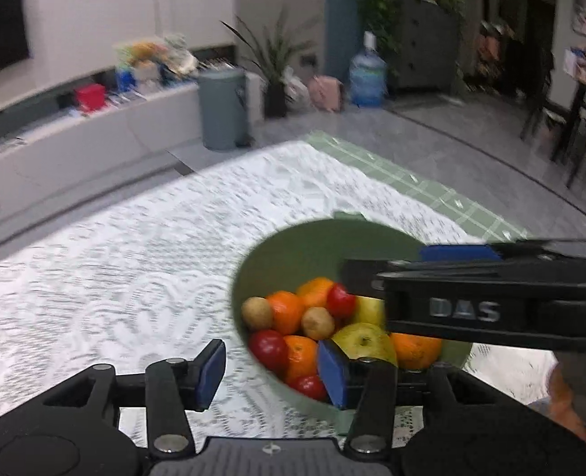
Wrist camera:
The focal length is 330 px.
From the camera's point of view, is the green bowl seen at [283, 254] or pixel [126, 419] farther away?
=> the green bowl seen at [283, 254]
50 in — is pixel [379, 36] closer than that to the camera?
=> nope
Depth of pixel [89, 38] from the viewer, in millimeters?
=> ~1266 mm
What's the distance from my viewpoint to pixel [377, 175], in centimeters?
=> ~58.8 cm
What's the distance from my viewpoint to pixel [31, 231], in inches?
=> ~44.7 in
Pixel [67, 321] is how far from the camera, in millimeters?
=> ~309 mm
